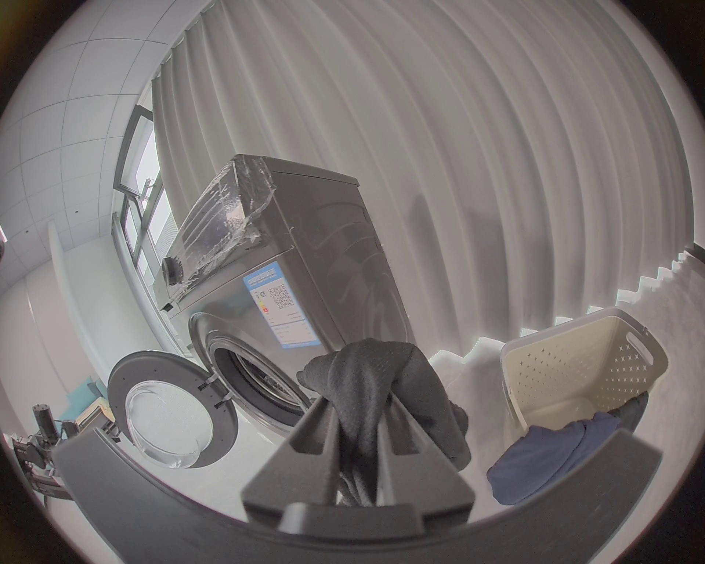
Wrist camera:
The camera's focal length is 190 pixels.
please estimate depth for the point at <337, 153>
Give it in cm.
58.6 cm.
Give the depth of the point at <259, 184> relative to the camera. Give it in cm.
18.0 cm.
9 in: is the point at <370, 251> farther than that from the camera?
Yes.
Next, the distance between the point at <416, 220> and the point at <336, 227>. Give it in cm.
43.3 cm.
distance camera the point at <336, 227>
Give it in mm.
316 mm.
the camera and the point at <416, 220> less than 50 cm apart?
No.
